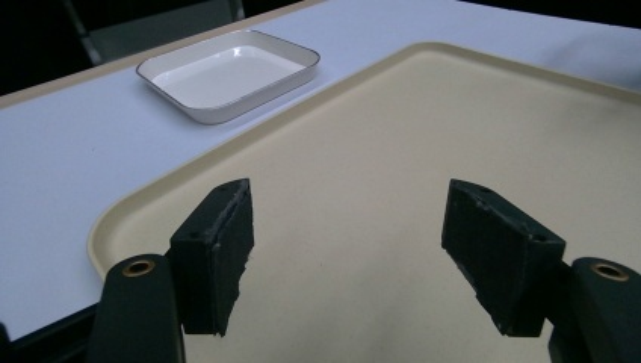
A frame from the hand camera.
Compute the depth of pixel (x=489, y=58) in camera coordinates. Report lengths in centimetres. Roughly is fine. approximately 34 centimetres
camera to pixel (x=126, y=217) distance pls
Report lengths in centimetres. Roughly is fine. approximately 21 centimetres
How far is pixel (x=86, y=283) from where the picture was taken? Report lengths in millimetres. approximately 182 millimetres
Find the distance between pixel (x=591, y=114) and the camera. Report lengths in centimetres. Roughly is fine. approximately 28 centimetres
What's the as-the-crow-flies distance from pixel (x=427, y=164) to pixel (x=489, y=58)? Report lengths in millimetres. approximately 181 millimetres
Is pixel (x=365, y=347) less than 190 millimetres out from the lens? yes
